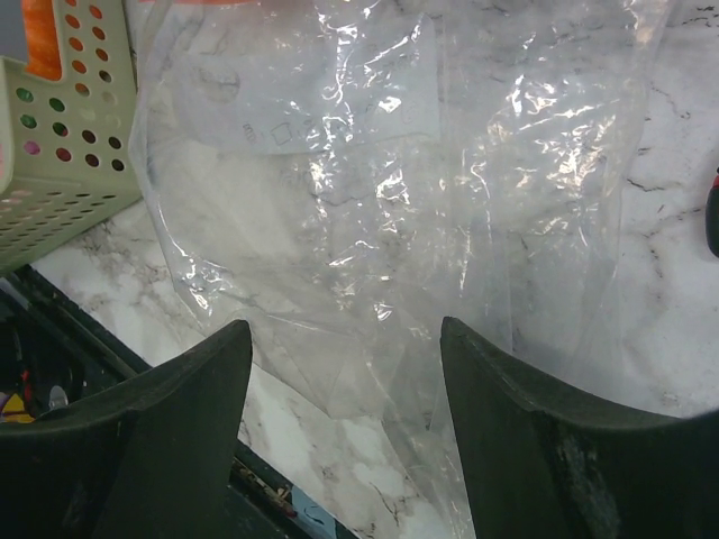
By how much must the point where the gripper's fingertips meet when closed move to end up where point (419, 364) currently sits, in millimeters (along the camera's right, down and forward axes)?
(31, 21, 43)

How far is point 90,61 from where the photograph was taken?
266 mm

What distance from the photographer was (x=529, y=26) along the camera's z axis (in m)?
0.16

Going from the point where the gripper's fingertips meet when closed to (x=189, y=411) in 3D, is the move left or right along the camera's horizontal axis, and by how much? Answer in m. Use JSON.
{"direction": "left", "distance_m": 0.031}

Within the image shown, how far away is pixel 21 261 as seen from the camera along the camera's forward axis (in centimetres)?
37.3

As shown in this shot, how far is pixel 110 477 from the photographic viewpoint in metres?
0.07

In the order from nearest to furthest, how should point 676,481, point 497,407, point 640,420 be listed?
point 676,481
point 640,420
point 497,407

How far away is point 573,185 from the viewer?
157 millimetres

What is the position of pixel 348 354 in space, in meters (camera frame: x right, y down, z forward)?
(-0.007, 0.039, 0.211)

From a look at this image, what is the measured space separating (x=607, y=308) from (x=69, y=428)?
0.513 ft

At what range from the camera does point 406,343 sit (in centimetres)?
19.5

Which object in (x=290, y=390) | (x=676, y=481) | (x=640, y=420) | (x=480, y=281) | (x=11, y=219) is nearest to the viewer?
(x=676, y=481)

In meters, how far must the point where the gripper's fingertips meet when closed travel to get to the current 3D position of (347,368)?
0.07

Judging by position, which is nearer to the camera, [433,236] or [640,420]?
[640,420]

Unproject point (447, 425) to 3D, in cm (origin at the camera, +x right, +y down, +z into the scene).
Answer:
(3.6, 6.5, 18.5)

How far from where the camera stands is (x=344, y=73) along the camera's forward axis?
0.21 metres

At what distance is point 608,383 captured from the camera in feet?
0.50

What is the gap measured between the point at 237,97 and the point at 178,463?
212mm

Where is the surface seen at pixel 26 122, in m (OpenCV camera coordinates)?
(-0.175, -0.078, 0.227)

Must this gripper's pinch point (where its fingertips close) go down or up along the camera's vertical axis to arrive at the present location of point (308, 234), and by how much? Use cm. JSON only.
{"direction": "up", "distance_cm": 3.9}

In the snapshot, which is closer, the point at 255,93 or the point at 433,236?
the point at 433,236

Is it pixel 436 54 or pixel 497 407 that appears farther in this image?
pixel 436 54

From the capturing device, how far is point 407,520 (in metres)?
0.20

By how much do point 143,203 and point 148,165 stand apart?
1.03 inches

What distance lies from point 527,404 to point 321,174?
0.17 meters

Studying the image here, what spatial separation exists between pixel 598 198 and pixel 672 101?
36 millimetres

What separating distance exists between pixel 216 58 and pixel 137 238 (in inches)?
5.19
